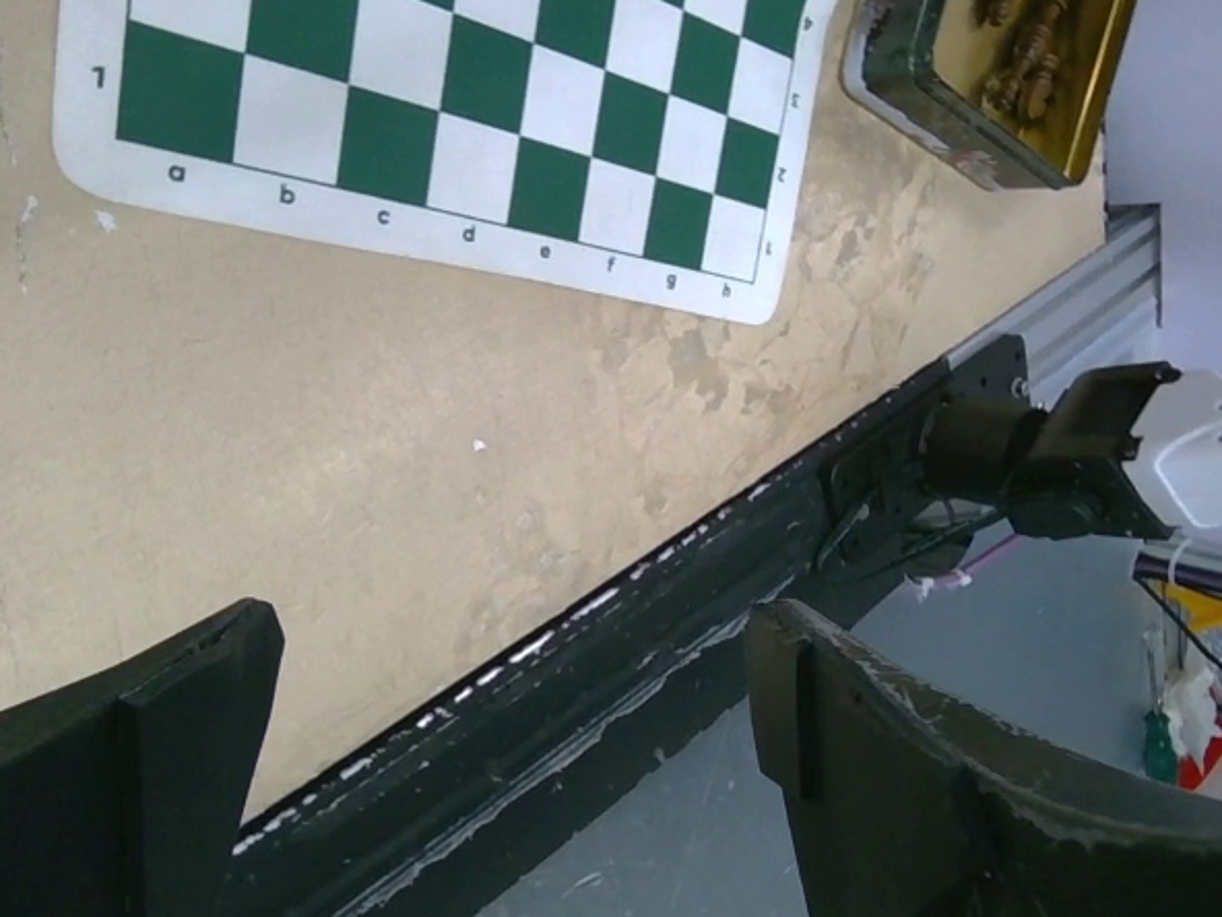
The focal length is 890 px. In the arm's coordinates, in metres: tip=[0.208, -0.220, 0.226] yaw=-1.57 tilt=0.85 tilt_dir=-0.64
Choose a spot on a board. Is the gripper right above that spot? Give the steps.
Board: at (523, 120)
Where the gripper would land: (213, 447)
Offset right in the picture ≈ 0.129 m
Offset up in the picture ≈ 0.127 m
Picture right, in the arm's axes = (cos(yaw), sin(yaw)) = (cos(-1.57), sin(-1.57)) = (0.001, -1.000)
Picture up, in the arm's axes = (-sin(yaw), cos(yaw)) = (1.000, 0.001)
Move = offset right × picture right + offset up × picture up = 0.129 × (0.001, -1.000) + 0.127 × (1.000, 0.001) = (0.127, -0.129) m
New position = tip + move = (0.208, -0.220) + (0.127, -0.129) = (0.335, -0.349) m
Distance to move = √(0.127² + (-0.129)²) = 0.181 m
Lined up (within 0.02 m)? 0.181 ≥ 0.02, so no
